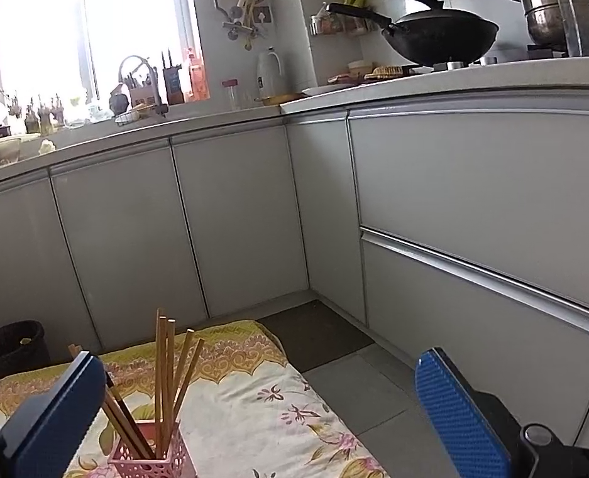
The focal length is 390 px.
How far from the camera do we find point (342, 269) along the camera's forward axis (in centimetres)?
122.7

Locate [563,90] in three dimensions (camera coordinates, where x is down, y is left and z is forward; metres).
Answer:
(-0.218, -0.399, 0.438)

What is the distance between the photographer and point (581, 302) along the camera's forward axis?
489 millimetres

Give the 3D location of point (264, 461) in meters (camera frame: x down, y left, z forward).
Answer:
(0.297, 0.035, 0.458)

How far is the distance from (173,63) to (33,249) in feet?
3.600

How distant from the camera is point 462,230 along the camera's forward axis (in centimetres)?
71.6

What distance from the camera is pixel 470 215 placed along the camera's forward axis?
69.0 centimetres

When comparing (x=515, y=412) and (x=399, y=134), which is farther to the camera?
(x=399, y=134)

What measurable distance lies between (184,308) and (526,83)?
1.205 metres

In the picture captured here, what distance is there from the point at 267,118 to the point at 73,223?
0.731m

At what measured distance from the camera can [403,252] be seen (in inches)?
35.94

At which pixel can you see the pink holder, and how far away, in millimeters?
(154, 473), 358 millimeters

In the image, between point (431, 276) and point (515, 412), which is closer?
point (515, 412)

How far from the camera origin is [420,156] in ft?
2.547

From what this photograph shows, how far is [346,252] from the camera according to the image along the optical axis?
1179mm

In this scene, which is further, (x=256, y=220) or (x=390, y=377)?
(x=256, y=220)

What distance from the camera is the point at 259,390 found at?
605mm

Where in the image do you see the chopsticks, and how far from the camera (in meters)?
(160, 384), 0.400 meters

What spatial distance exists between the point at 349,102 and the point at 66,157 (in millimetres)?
844
